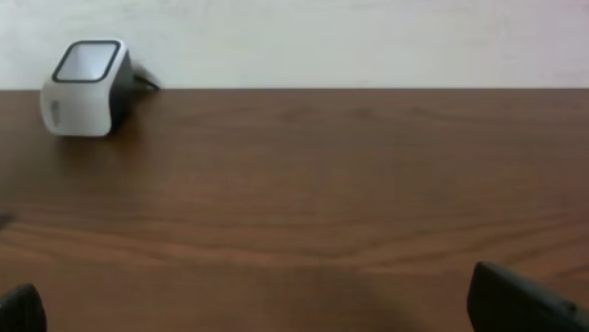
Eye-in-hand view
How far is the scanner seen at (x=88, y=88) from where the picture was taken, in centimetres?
approximately 44.4 cm

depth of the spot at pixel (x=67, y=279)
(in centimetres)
approximately 29.8 cm

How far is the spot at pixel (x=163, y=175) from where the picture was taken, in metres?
approximately 0.415 m

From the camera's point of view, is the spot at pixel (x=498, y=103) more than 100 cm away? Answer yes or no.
no

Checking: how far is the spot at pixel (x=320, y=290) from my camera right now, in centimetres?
approximately 30.2 cm

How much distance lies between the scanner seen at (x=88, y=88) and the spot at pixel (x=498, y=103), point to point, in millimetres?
approximately 504 mm

